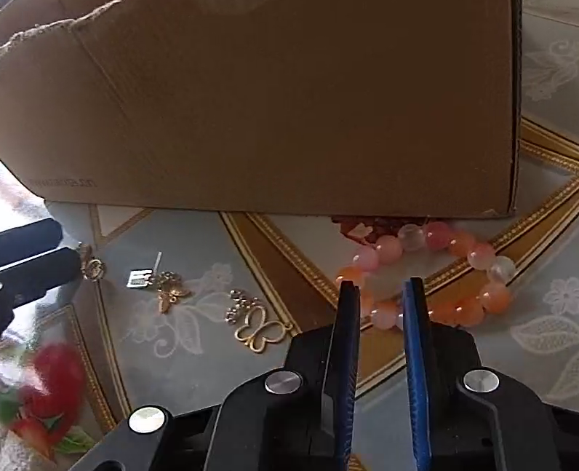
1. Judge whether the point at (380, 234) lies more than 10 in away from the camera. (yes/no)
No
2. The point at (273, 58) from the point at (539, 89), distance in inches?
5.2 in
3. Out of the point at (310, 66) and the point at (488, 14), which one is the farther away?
The point at (310, 66)
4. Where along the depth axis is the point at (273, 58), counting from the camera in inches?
4.6 in
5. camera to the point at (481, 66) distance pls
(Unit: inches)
3.9 in
